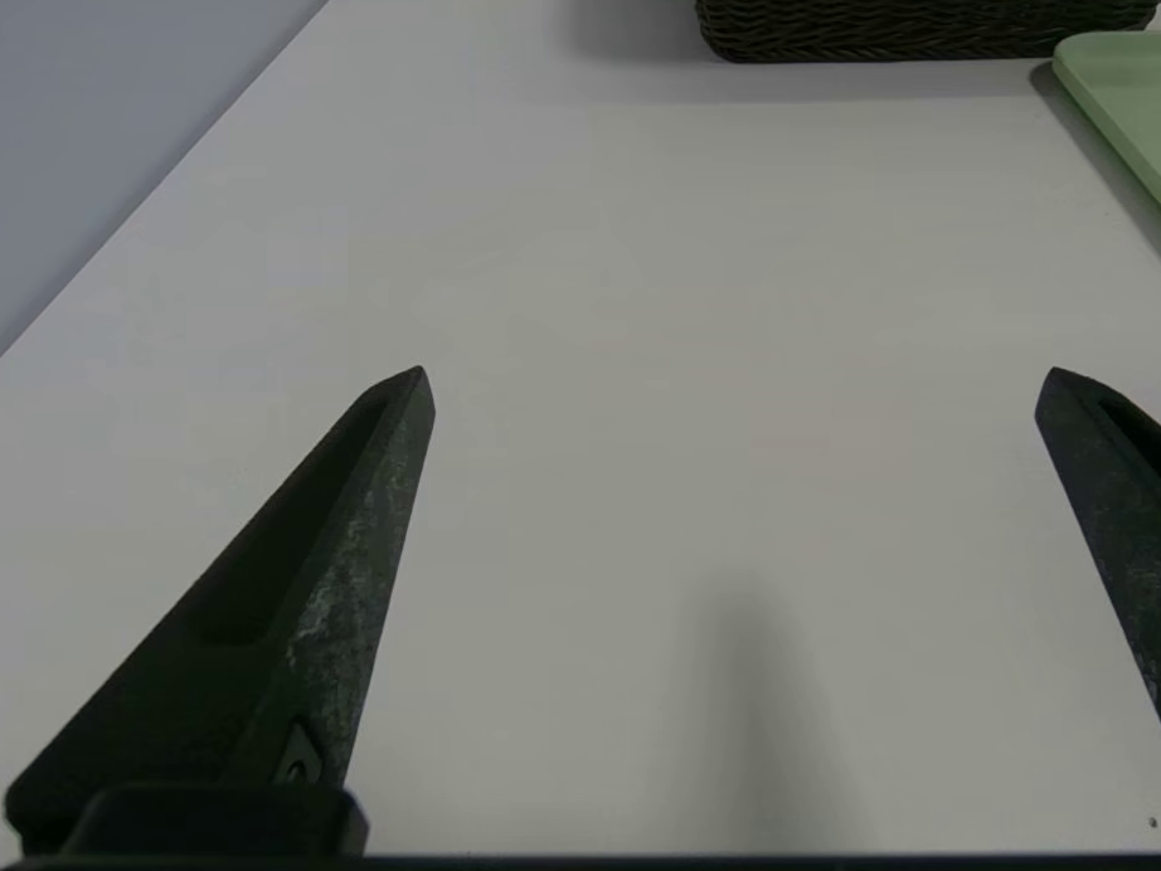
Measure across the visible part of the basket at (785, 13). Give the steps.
Physical size ~ 23.3 cm
Edges: (698, 13), (1154, 13)
Size in pixels = 1154 - 698 = 456 px
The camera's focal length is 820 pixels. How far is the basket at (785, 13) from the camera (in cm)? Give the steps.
Depth = focal length * physical size / size in pixels = 820 * 23.3 / 456 = 41.9 cm
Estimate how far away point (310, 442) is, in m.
0.249
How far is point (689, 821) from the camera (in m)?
0.170
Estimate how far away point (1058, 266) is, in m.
0.298
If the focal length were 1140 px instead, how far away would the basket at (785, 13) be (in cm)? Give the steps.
Depth = focal length * physical size / size in pixels = 1140 * 23.3 / 456 = 58.2 cm
